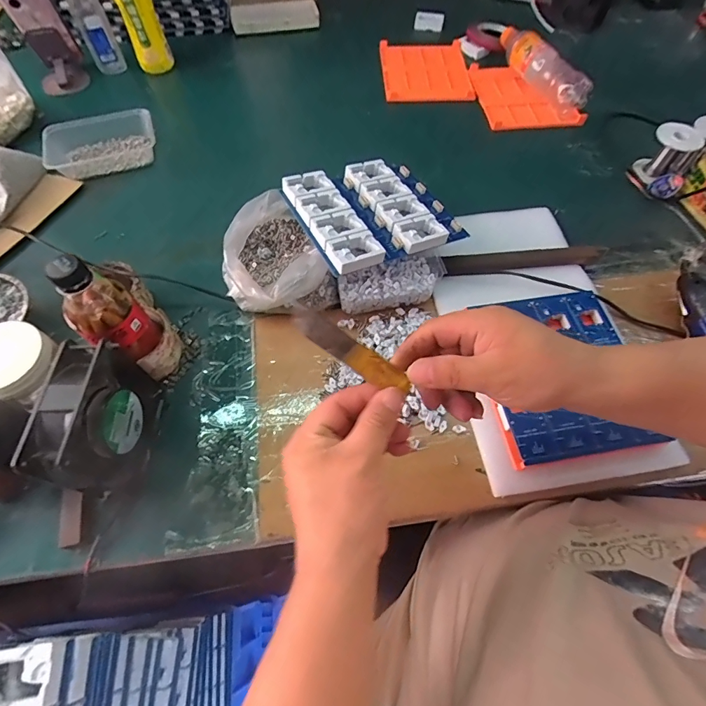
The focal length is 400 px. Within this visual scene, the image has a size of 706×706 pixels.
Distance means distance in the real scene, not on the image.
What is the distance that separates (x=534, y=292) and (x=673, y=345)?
0.793ft

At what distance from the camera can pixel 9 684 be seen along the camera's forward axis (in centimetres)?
29.7

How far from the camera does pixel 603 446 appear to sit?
1.305 ft

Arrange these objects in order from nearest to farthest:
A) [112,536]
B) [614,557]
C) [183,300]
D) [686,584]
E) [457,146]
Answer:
[686,584] < [614,557] < [112,536] < [183,300] < [457,146]

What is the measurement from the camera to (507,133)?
682 mm

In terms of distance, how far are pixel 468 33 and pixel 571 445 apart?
2.829ft

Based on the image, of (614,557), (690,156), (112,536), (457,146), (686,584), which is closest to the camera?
(686,584)

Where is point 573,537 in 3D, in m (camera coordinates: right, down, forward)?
(0.179, 0.149, 0.324)

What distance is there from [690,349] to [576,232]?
1.202 ft

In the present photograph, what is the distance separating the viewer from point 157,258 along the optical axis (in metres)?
0.585

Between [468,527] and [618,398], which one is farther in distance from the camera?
[468,527]

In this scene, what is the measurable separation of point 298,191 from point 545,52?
56.4cm

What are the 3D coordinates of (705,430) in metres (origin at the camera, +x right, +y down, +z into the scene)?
(0.257, 0.056, 0.292)

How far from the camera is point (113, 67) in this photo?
76.9 centimetres

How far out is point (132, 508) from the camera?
395 mm

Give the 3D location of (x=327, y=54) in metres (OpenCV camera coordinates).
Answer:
(-0.053, -0.615, 0.828)

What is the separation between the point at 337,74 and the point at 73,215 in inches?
22.25

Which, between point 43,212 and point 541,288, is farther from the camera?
point 43,212

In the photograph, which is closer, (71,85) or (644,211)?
(644,211)

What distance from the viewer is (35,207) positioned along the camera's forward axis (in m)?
0.586

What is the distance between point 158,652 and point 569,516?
0.420 m

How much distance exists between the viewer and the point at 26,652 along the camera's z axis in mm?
293

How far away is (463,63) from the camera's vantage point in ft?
2.604
